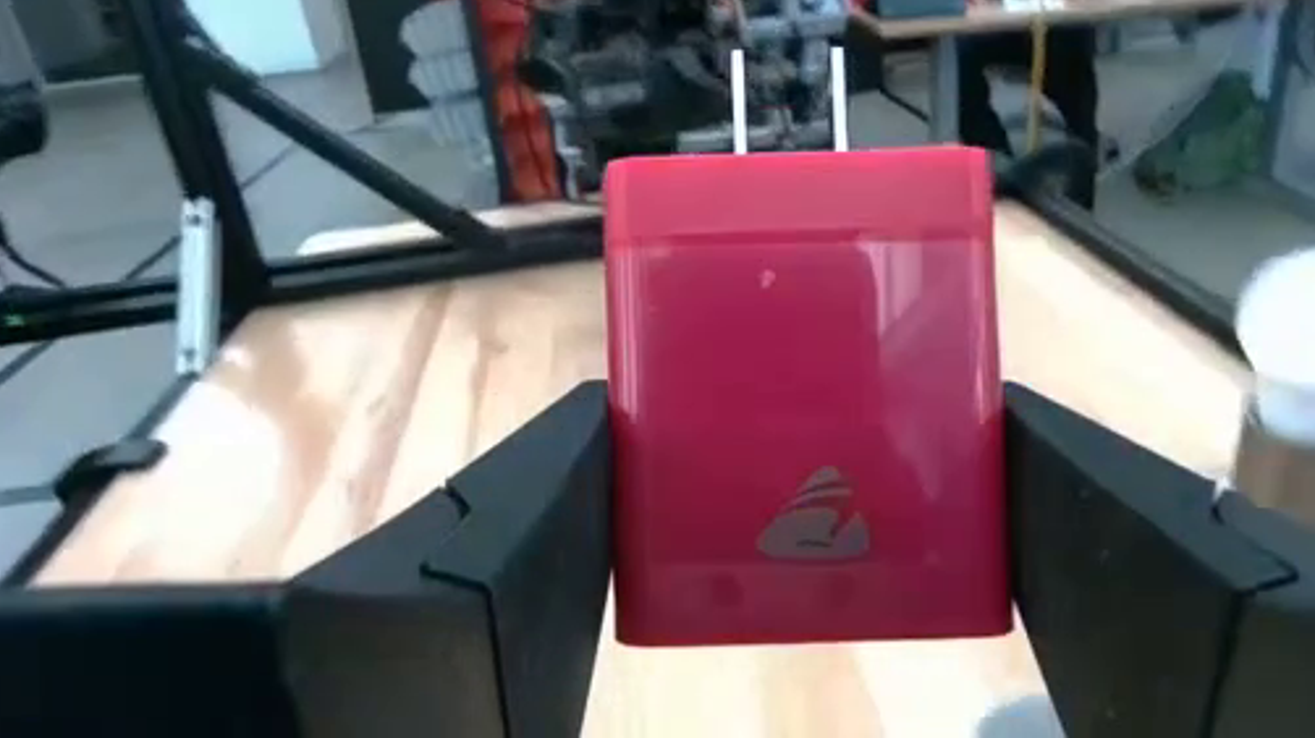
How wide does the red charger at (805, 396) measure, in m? approximately 0.04 m
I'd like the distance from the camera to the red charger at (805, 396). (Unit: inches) approximately 4 in
